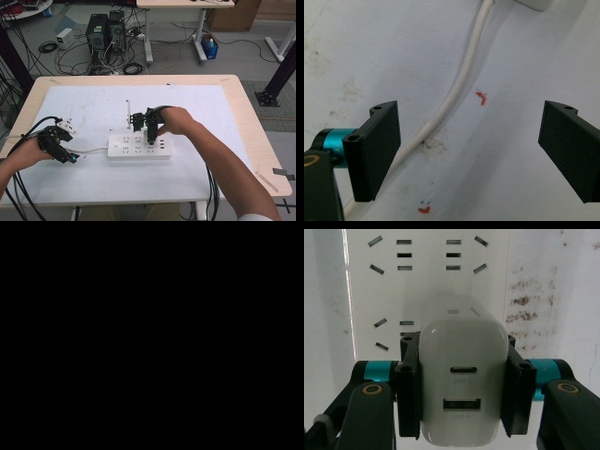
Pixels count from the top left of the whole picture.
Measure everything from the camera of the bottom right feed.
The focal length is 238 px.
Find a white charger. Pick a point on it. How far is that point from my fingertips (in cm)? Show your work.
Where the fingertips would meet: pixel (449, 350), depth ≈ 11.2 cm
White charger: pixel (462, 389), depth ≈ 8.5 cm
Forward = object depth - fingertip depth = 8.5 - 11.2 = -2.7 cm
Right of the fingertips ≈ 0.2 cm
Down from the fingertips ≈ 1.3 cm
Total distance = √(forward² + right² + down²) = √((-2.7)² + 0.2² + 1.3²) = 3.0 cm
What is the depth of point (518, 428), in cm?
8.3
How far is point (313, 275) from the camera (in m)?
0.15
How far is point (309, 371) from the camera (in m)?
0.17
